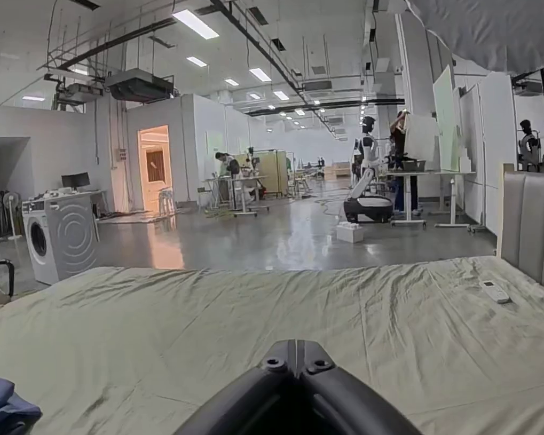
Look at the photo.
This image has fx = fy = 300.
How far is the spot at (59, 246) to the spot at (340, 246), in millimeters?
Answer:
around 2866 millimeters
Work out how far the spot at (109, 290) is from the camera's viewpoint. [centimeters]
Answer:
around 110.3 centimeters
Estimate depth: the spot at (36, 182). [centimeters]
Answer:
around 570.2 centimeters
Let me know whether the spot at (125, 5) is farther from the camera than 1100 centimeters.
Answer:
no
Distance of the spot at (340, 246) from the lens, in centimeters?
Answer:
around 324.5 centimeters
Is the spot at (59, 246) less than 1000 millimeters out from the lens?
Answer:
no
